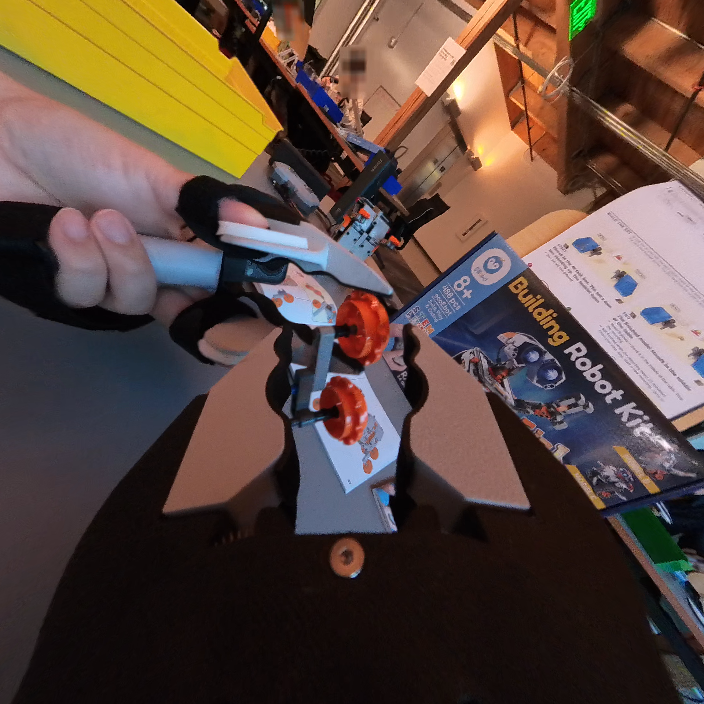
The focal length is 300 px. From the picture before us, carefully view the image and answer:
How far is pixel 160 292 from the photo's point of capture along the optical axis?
15.8 centimetres

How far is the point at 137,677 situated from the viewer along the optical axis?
39 millimetres

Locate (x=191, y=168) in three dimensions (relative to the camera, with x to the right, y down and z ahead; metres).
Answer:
(-0.208, -0.240, 0.385)

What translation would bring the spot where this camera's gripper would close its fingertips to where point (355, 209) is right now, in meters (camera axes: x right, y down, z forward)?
(0.008, -0.214, 0.318)

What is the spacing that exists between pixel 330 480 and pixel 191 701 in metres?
0.218

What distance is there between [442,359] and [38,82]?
44.8 cm

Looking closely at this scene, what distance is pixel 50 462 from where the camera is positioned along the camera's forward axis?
0.441 feet

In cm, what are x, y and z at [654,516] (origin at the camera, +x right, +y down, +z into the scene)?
(138.5, 75.3, 135.3)

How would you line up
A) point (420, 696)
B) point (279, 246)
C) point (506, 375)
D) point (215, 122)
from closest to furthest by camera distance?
point (420, 696) → point (279, 246) → point (506, 375) → point (215, 122)

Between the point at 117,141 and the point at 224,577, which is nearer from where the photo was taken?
the point at 224,577

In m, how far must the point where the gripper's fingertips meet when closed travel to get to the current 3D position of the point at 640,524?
1.939

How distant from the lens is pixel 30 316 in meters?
0.163

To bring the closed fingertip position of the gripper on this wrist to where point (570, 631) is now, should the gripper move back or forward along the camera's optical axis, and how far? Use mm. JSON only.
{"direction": "back", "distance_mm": 111}

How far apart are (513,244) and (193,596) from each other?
55.0 centimetres

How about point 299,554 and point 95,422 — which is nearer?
point 299,554

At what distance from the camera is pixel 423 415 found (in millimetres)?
83

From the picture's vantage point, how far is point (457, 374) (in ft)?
0.326

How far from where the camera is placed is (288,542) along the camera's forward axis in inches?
2.06

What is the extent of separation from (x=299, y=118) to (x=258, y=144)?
2.999 meters

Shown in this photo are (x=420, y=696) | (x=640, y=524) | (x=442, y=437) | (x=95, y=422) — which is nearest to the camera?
(x=420, y=696)

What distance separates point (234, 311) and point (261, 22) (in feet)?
11.013

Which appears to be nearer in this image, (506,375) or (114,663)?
(114,663)

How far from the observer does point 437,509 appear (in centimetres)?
6.7

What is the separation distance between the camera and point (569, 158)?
496.9cm

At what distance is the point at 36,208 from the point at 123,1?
0.325m

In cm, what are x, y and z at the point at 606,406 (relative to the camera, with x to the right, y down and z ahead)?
(25.7, 5.5, 29.9)

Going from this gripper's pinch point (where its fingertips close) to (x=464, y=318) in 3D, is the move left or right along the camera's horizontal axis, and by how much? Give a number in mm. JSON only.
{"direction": "right", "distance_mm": 148}
